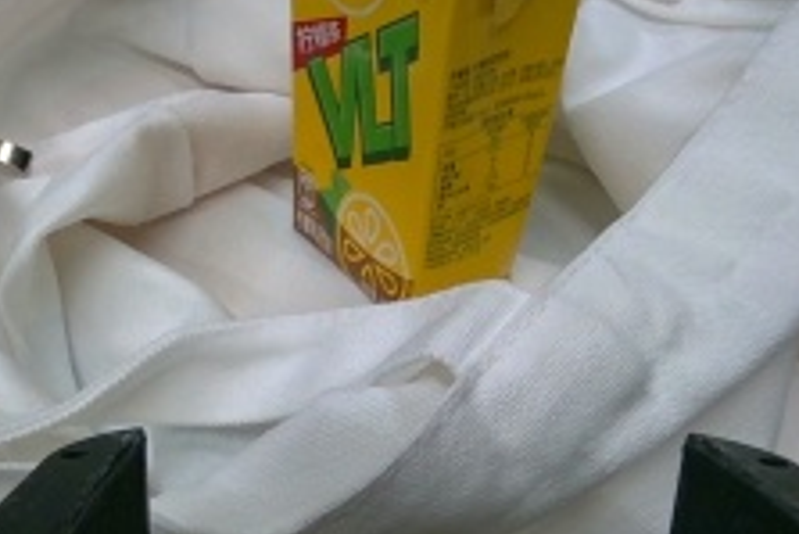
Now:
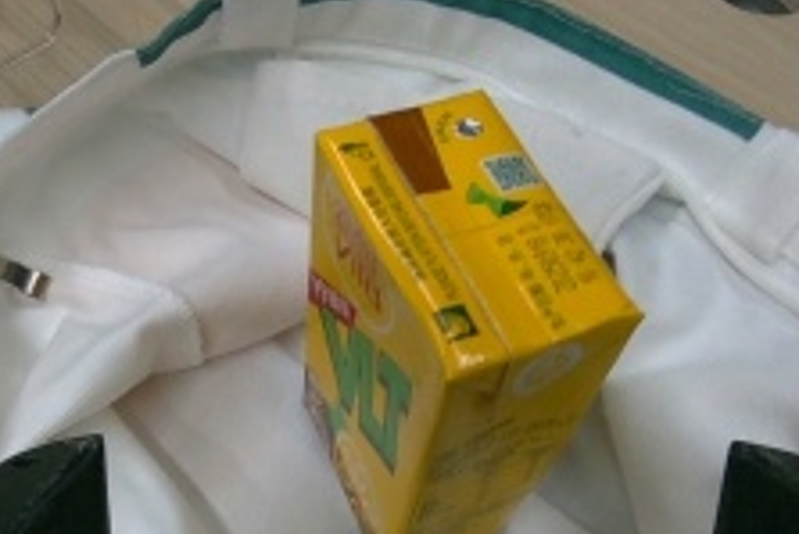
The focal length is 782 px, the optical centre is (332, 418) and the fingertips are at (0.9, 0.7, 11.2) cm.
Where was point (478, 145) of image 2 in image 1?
out of view
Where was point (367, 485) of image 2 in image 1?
[379, 223]
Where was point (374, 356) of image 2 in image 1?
[372, 47]
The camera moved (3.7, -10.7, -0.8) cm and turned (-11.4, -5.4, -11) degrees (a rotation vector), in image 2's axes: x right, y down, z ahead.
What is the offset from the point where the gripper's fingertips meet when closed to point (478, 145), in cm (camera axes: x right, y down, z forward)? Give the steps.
Same point in image 1: out of view, so can't triangulate
Depth ≈ 15.6 cm
Right of the camera = (x - centre x) · depth / focal length = (478 - 332) · 15.6 / 782 = 2.9 cm
Down from the camera = (y - centre y) · depth / focal length = (145 - 418) · 15.6 / 782 = -5.4 cm
From the fingertips = (right, down, depth) - fingertips = (2.9, -5.4, 15.6) - (0.9, 0.7, 11.2) = (2.0, -6.1, 4.4) cm
Would the fingertips close on that exact spot? no
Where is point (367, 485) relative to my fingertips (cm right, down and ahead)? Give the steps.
Same point in image 1: (379, 223)
Lens distortion: small
Without the rotation = (379, 223) rotated by (11.4, 5.4, 11) degrees = (515, 65)
Shift in y = 65 - 485 = -420 px
Pixels from centre = 65 - 418 = -353 px
Depth = (focal length · move down - pixels from centre · move ahead) / shift = (782 · (-10.7) - (-353) · (-0.8)) / (-420) = (-8367.4 - 282.4) / (-420) = -8649.8 / (-420) = 20.6 cm
Right of the camera = (x - centre x) · depth / focal length = (367 - 332) · 20.6 / 782 = 0.9 cm
Down from the camera = (y - centre y) · depth / focal length = (485 - 418) · 20.6 / 782 = 1.8 cm
From the fingertips = (right, down, depth) - fingertips = (0.9, 1.8, 20.6) - (0.9, 0.7, 11.2) = (0.0, 1.1, 9.4) cm
Would the fingertips close on that exact spot? no
